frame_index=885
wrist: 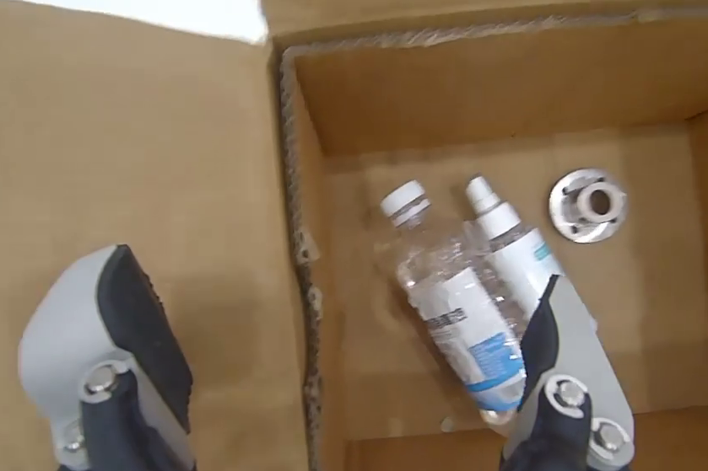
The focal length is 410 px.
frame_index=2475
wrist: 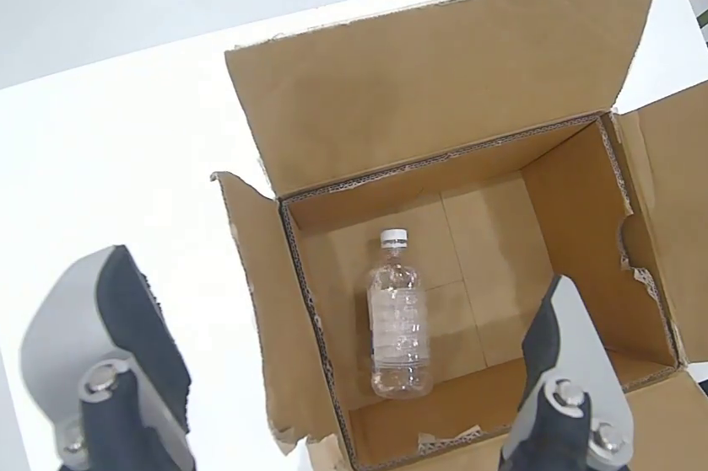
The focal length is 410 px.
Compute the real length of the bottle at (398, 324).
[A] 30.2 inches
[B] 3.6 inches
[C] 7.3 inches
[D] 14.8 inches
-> C
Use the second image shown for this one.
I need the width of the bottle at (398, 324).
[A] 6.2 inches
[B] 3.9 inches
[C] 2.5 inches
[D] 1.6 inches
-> C
